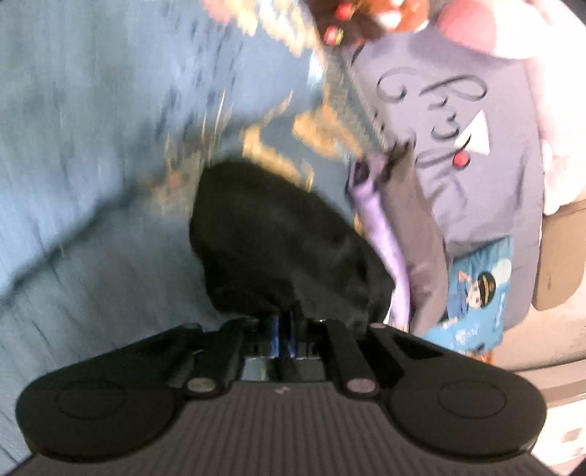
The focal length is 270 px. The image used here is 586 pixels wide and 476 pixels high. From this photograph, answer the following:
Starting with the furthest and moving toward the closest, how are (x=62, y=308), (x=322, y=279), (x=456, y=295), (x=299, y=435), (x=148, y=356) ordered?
(x=456, y=295), (x=322, y=279), (x=62, y=308), (x=148, y=356), (x=299, y=435)

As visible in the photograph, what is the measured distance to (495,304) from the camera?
563mm

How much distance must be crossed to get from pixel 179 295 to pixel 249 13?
0.28 meters

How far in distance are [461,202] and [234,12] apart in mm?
598

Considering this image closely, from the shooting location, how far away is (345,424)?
0.05 metres

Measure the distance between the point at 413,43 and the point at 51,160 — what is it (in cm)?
60.5

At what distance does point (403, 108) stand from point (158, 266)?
21.32 inches

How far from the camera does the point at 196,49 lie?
164 millimetres

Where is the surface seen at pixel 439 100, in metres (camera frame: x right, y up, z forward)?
(0.329, 0.292, 0.449)

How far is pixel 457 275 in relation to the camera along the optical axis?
0.56 metres

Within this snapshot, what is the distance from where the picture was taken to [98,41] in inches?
3.89

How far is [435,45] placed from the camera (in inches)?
15.27

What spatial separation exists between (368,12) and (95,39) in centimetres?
38.5

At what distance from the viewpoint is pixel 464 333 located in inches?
22.80

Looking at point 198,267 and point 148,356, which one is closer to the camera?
point 148,356

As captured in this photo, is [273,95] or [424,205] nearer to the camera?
[273,95]

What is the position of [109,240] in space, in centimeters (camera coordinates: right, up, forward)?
(-10.5, 0.0, 14.5)

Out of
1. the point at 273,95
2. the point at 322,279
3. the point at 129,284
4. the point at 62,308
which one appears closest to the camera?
the point at 62,308

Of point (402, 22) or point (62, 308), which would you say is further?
point (402, 22)

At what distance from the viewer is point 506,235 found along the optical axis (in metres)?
0.54

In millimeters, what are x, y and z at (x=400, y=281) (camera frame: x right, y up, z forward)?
(153, -53, 330)

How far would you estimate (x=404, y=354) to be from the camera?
7.1 cm

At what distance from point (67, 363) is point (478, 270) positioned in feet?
2.45
